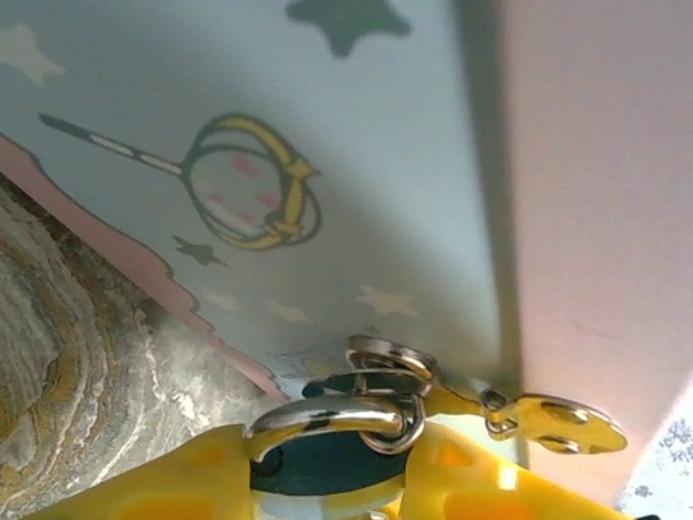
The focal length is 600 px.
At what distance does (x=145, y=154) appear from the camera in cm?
6.2

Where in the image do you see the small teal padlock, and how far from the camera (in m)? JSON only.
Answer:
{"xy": [333, 464], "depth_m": 0.090}

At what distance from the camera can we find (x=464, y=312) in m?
0.072

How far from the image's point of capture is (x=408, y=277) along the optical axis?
0.070m

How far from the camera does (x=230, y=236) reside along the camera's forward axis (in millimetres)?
74

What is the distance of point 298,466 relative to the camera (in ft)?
0.291

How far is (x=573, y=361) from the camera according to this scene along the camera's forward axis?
0.072m

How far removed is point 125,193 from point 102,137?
11 millimetres

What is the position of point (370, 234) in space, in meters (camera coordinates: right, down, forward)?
(0.002, -0.003, 0.064)

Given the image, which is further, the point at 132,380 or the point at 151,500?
the point at 132,380

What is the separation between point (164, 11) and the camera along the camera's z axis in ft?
0.149

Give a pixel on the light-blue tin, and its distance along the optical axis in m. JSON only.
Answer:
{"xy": [281, 57], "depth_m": 0.047}

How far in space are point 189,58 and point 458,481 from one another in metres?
0.057

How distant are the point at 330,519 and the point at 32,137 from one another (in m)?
0.067

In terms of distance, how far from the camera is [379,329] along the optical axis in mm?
84

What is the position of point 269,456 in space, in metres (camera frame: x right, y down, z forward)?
(-0.011, 0.028, 0.084)

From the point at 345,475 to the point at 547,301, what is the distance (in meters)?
0.042

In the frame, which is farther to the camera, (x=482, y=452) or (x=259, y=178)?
(x=482, y=452)

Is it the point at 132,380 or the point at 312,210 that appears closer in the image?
the point at 312,210
